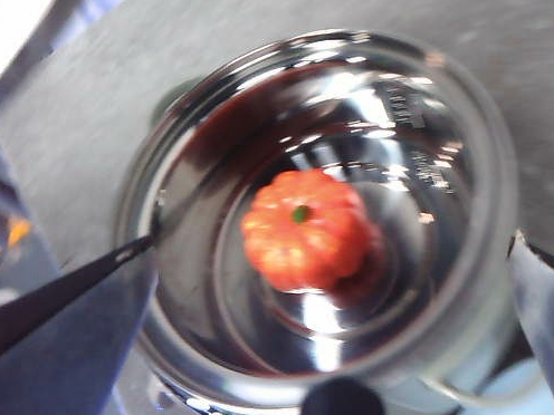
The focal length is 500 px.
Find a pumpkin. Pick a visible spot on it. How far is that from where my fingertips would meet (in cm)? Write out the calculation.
Where the fingertips would meet: pixel (333, 249), depth ≈ 13.4 cm
Pumpkin: pixel (302, 228), depth ≈ 30.2 cm
Forward = object depth - fingertip depth = 30.2 - 13.4 = 16.8 cm
Right of the fingertips ≈ -1.9 cm
Down from the fingertips ≈ 2.0 cm
Distance = sqrt(forward^2 + right^2 + down^2) = sqrt(16.8^2 + (-1.9)^2 + 2.0^2) = 17.0 cm
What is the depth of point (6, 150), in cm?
61.4
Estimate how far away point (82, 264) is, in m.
0.482
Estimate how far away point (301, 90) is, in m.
0.359
